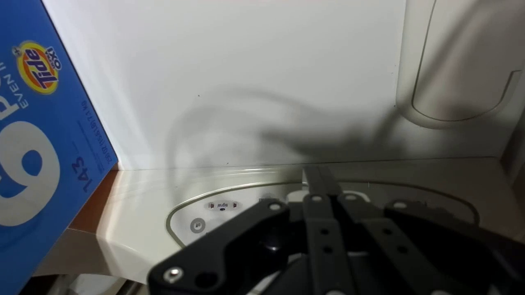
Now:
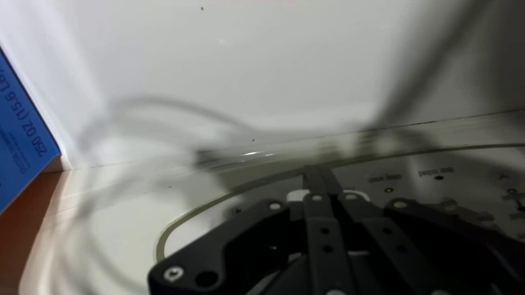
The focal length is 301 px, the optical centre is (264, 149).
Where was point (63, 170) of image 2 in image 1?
[118, 170]
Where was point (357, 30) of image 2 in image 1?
[286, 110]
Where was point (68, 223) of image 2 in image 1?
[121, 201]
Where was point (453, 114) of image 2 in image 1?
[352, 158]
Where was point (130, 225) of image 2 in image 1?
[154, 206]
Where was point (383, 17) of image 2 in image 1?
[301, 105]
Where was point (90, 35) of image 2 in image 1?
[140, 103]
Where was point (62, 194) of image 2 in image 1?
[118, 184]
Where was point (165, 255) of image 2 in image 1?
[171, 224]
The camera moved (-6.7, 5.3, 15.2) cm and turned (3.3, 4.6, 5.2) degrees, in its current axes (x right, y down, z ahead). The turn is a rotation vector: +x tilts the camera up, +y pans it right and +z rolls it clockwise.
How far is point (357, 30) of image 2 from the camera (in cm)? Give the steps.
Same point in image 1: (286, 110)
Lens distortion: small
With the camera's turn undone = (286, 110) rotated by (-3.3, -4.6, -5.2) degrees = (259, 127)
Parallax in x = 259 - 357 = -98 px
Pixels from centre = 259 - 264 = -5 px
Depth = (focal length * move right - pixels from centre * move ahead) / parallax = (301 * (-6.7) - (-5) * 15.2) / (-98) = (-2016.7 - (-76)) / (-98) = -1940.7 / (-98) = 19.8 cm
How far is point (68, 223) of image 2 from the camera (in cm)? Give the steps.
Same point in image 1: (121, 201)
Lens distortion: small
With the camera's turn undone = (121, 201) rotated by (-3.3, -4.6, -5.2) degrees = (95, 236)
Parallax in x = 95 - 68 = 27 px
Pixels from centre = 95 - 264 = -169 px
Depth = (focal length * move right - pixels from centre * move ahead) / parallax = (301 * (-6.7) - (-169) * 15.2) / 27 = (-2016.7 - (-2568.8)) / 27 = 552.1 / 27 = 20.4 cm
